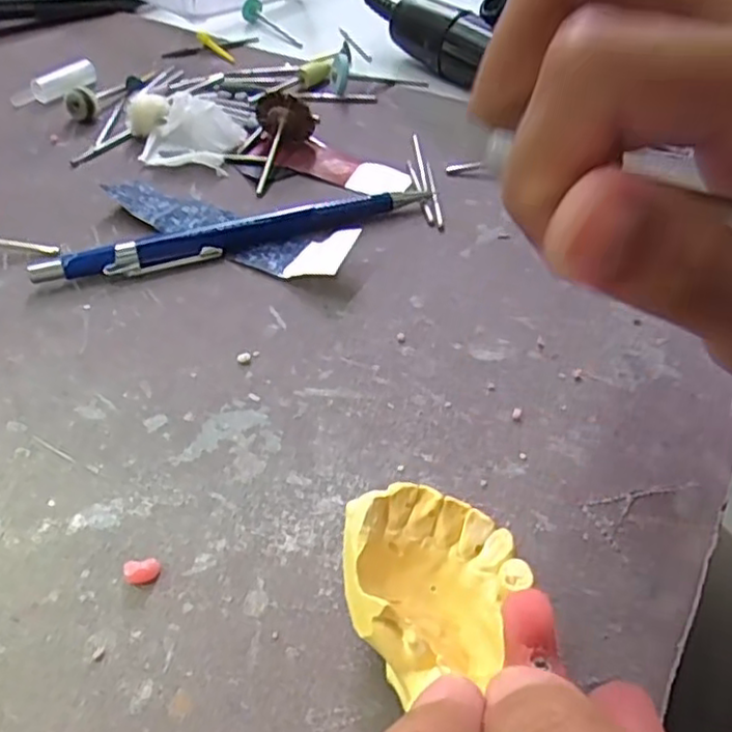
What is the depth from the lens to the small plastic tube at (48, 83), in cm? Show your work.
Edges: (12, 103), (95, 68)
Physical span across the view: about 4.0 cm
Span in pixels = sqrt((95 - 12)^2 + (103 - 68)^2) = 90 px
Focal length: about 710 px
Distance = focal length * physical span / span in pixels = 710 * 4.0 / 90 = 31.6 cm
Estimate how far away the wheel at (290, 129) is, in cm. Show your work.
Edges: (317, 119), (256, 193)
Physical span across the view: about 3.7 cm
Span in pixels = sqrt((317 - 256)^2 + (193 - 119)^2) = 96 px
Distance = focal length * physical span / span in pixels = 710 * 3.7 / 96 = 27.4 cm
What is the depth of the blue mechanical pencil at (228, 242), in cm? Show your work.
Edges: (30, 277), (431, 196)
Physical span across the view: about 13.7 cm
Span in pixels = sqrt((431 - 30)^2 + (277 - 196)^2) = 409 px
Distance = focal length * physical span / span in pixels = 710 * 13.7 / 409 = 23.8 cm
